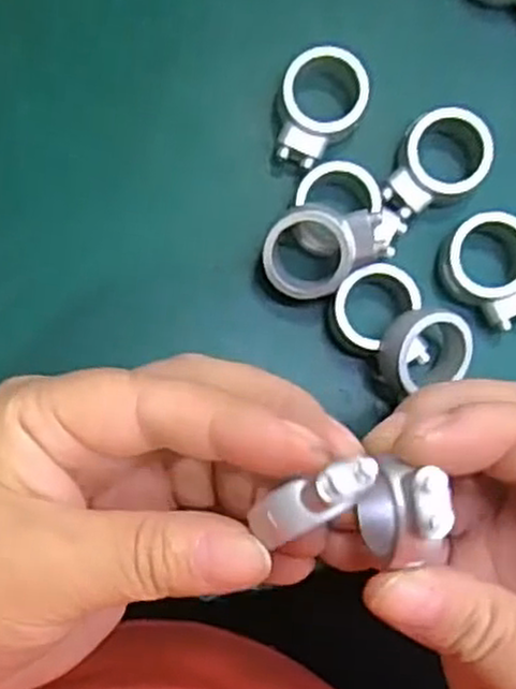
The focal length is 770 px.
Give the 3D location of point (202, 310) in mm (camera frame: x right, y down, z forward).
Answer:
(-18, -9, 250)

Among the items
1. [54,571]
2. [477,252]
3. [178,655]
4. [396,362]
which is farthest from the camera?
[178,655]

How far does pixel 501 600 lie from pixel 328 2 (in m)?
0.190

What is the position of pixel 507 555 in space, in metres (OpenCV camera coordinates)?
(0.064, 0.056, 0.206)

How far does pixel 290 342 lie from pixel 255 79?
0.082 m

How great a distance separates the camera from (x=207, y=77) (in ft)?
0.865

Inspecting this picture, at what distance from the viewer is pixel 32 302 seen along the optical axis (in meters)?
0.241

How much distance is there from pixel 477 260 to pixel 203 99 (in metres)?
0.098

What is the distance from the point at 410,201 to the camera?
254mm

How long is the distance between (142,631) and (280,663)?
0.065 meters

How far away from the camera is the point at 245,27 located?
0.268m

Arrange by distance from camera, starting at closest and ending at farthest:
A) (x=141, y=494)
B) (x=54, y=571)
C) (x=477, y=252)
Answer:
1. (x=54, y=571)
2. (x=141, y=494)
3. (x=477, y=252)

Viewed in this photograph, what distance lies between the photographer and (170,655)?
314mm

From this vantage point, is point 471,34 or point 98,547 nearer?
point 98,547

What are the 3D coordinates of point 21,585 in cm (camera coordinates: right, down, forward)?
(-5.2, 5.3, 16.0)

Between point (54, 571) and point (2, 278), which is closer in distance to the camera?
point (54, 571)

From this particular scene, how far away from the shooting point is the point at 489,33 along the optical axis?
0.275 metres

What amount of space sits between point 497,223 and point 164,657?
8.13 inches

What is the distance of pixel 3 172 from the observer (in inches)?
9.80

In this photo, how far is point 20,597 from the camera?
0.160 metres

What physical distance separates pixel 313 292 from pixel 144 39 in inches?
3.86

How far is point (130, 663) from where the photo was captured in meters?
0.303

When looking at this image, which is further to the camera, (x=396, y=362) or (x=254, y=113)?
(x=254, y=113)
